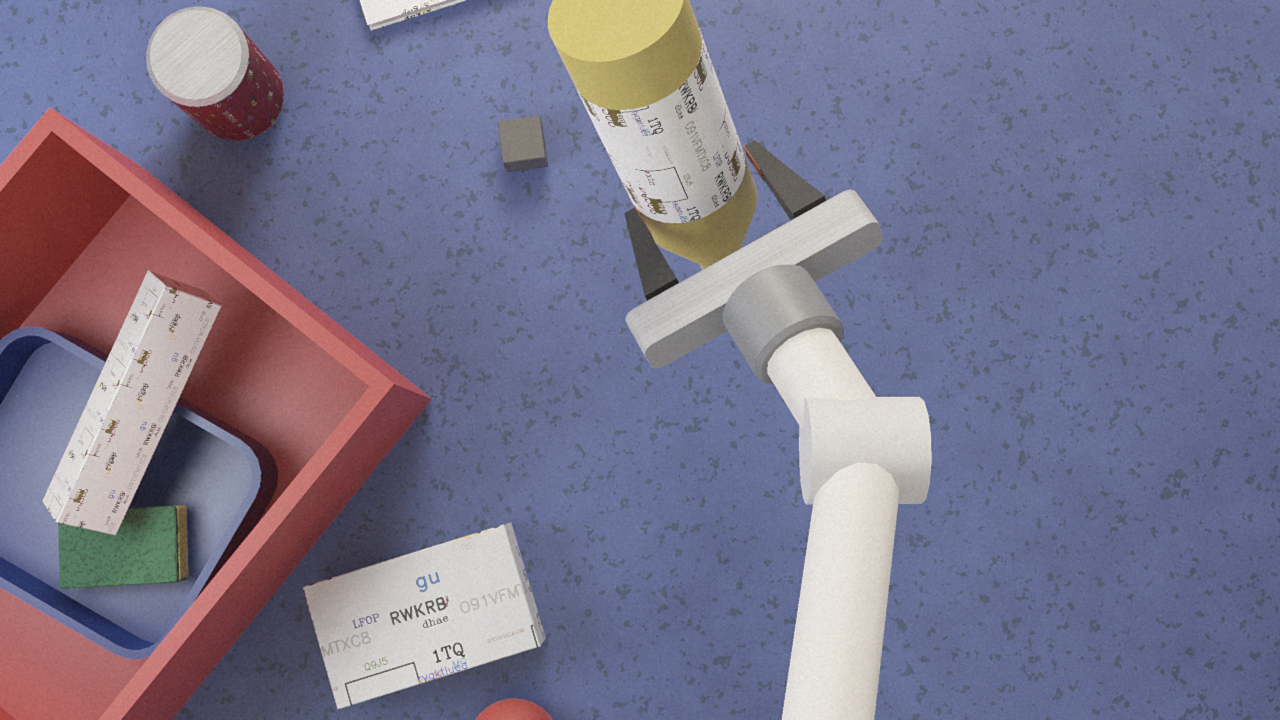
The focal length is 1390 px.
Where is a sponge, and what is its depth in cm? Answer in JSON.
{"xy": [127, 552], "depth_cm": 104.6}
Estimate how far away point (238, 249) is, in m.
1.032
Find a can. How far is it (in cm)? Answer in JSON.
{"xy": [215, 73], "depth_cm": 100.2}
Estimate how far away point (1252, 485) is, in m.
1.087
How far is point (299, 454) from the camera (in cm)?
108.5
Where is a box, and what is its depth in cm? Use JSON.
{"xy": [131, 404], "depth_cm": 99.4}
